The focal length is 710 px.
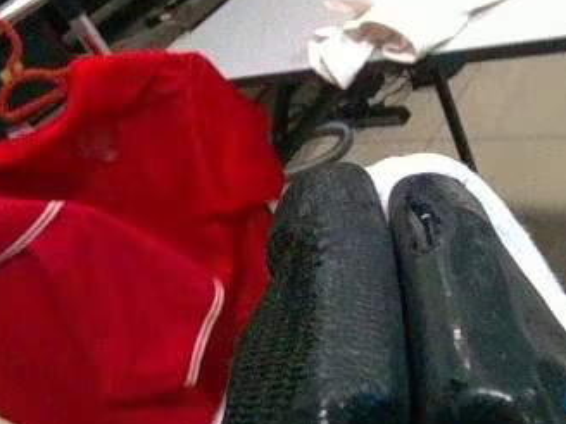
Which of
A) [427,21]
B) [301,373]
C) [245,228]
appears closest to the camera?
[301,373]

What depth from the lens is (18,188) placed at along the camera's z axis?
0.72 meters

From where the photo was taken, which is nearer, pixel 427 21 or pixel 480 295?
pixel 480 295

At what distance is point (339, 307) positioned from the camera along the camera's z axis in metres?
0.07

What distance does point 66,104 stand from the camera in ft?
2.27

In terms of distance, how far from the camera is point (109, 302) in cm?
64.7

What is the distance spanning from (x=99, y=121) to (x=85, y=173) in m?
0.06

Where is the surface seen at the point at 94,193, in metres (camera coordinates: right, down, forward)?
(-0.195, -0.020, 0.739)

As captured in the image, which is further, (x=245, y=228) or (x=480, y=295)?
(x=245, y=228)

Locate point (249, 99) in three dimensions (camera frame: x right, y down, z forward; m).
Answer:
(-0.036, -0.126, 0.772)

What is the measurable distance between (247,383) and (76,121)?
2.192ft

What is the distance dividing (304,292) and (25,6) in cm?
69.7

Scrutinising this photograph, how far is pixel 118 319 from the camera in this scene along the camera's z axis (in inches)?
25.76

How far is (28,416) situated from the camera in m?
0.68

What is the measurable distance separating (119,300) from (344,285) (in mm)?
607

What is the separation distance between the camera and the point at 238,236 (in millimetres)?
799

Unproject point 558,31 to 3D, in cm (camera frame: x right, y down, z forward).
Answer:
(22.5, -14.7, 54.5)

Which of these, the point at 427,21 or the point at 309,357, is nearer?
the point at 309,357

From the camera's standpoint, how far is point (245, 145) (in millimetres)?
756

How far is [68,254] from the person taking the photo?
62.4cm

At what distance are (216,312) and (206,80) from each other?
23.5 cm

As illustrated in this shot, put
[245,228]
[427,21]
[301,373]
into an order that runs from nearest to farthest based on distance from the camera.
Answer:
[301,373] < [427,21] < [245,228]

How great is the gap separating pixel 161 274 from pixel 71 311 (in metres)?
0.08
